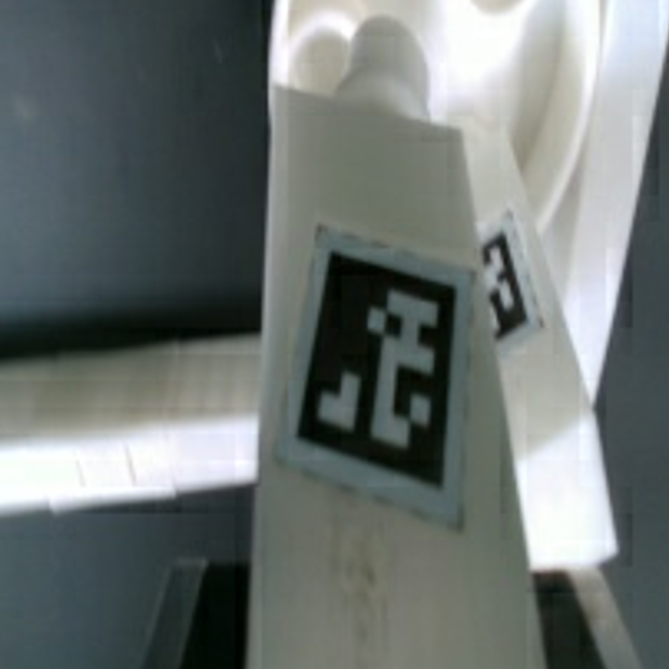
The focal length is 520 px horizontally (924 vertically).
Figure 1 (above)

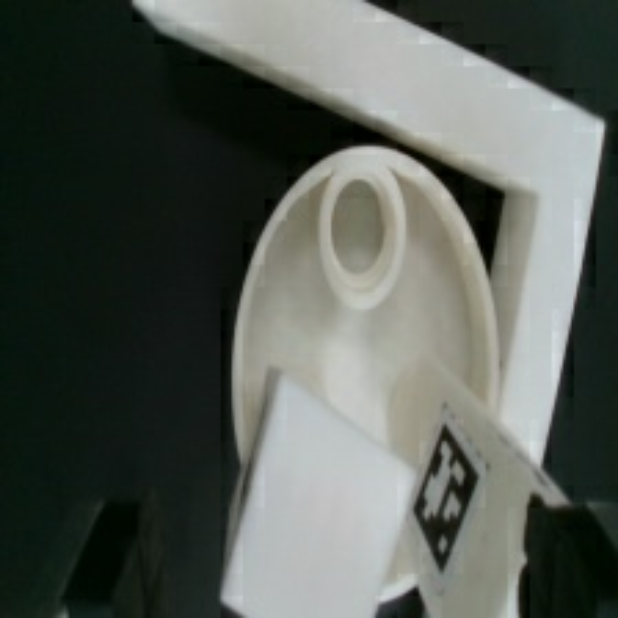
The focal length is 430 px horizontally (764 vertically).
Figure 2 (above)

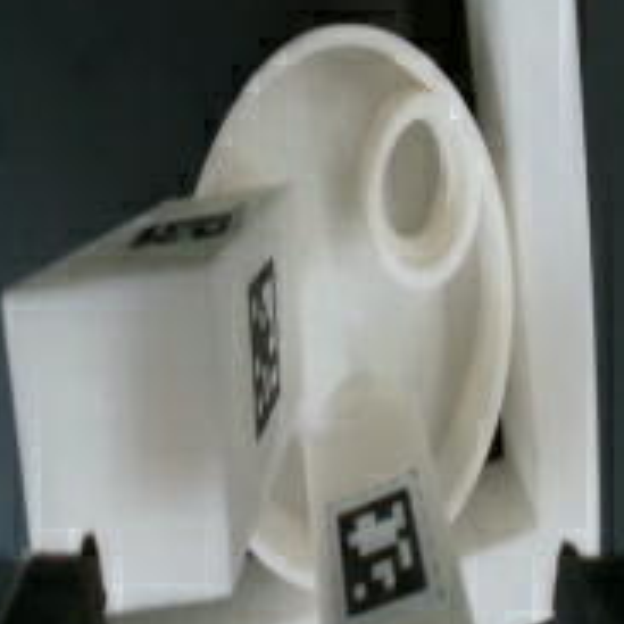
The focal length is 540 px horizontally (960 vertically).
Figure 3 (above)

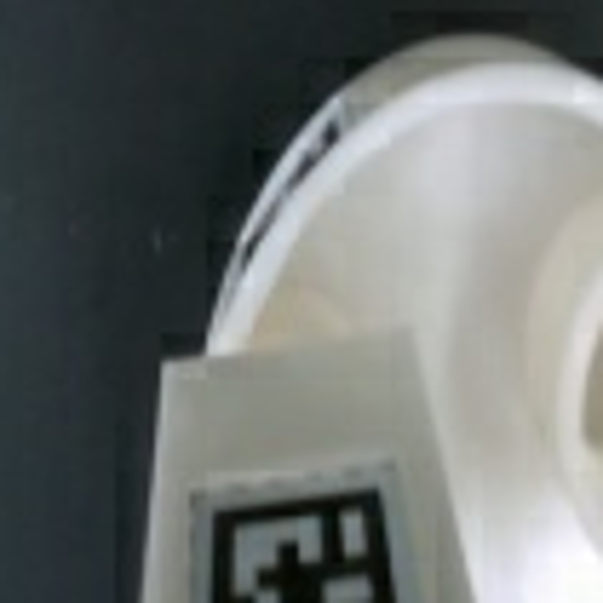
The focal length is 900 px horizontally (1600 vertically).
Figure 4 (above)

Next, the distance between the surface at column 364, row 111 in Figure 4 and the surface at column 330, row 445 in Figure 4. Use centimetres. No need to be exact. 6 cm
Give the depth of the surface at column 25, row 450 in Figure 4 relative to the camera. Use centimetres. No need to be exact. 17 cm
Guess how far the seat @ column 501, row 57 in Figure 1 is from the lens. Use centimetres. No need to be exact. 18 cm
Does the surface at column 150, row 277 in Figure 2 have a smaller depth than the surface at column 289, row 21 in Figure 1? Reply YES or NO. NO
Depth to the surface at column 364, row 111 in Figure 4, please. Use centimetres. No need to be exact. 15 cm
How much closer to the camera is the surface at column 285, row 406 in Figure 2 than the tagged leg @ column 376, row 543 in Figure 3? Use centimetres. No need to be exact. 4 cm
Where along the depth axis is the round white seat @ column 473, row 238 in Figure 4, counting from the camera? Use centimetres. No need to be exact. 16 cm
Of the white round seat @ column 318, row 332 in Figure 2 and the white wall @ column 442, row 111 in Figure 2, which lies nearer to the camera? the white wall
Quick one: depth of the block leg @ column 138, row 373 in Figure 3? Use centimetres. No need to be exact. 9 cm
